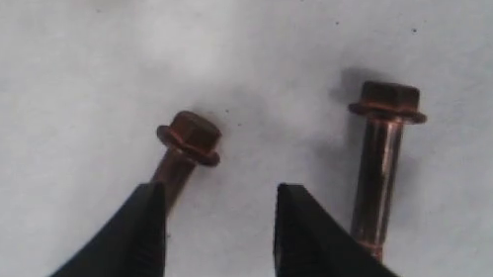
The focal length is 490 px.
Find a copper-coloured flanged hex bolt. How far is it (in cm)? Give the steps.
Pixel: (388, 106)
Edges: (351, 227), (397, 84)
Size in the image = sqrt((397 - 351)**2 + (227 - 84)**2) = 150 px
True size ~ 4.3 cm
Depth = focal length * true size / size in the image = 490 * 4.3 / 150 = 14.0 cm
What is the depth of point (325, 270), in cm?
7.9
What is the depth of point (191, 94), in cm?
14.9
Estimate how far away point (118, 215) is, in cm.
9.8
